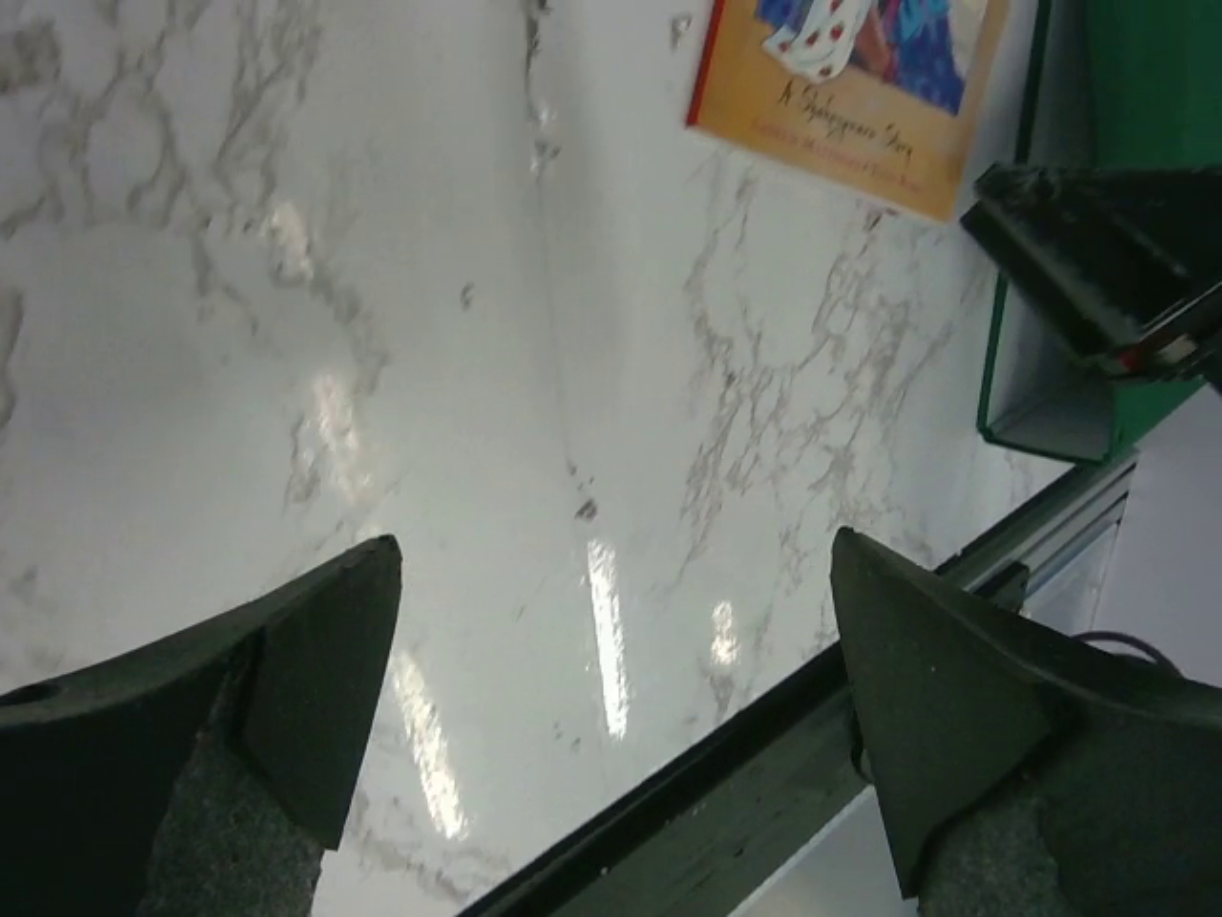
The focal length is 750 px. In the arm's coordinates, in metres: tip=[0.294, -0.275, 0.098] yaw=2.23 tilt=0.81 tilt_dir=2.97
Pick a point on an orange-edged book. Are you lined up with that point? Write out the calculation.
Orange-edged book: pixel (860, 94)
Where the gripper would land if lowered straight down: (426, 440)
Offset right in the picture ≈ 0.164 m
Offset up in the picture ≈ 0.097 m
Picture right, in the arm's axes = (cos(yaw), sin(yaw)) = (cos(2.23), sin(2.23)) = (-0.612, 0.790)
Picture up, in the arm's axes = (-sin(yaw), cos(yaw)) = (-0.790, -0.612)
Move = offset right * picture right + offset up * picture up = 0.164 * (-0.612, 0.790) + 0.097 * (-0.790, -0.612) = (-0.177, 0.070) m
Target = tip + move = (0.294, -0.275) + (-0.177, 0.070) = (0.117, -0.205) m
Length of the move = sqrt((-0.177)^2 + 0.070^2) = 0.190 m
Lined up (within 0.02 m)? 0.190 >= 0.02, so no
